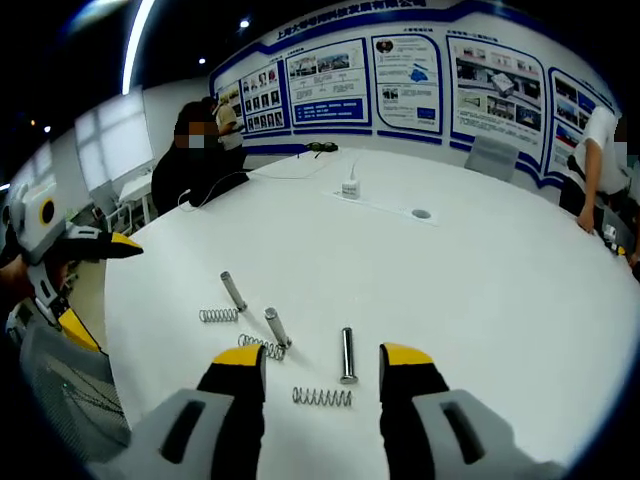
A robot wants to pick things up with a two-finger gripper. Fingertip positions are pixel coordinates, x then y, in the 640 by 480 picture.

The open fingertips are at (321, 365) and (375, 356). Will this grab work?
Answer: Yes

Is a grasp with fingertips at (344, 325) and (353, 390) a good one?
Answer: Yes

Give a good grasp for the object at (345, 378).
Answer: [[331, 356], [364, 355]]

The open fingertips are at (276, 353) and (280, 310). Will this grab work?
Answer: Yes

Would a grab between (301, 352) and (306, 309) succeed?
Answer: No

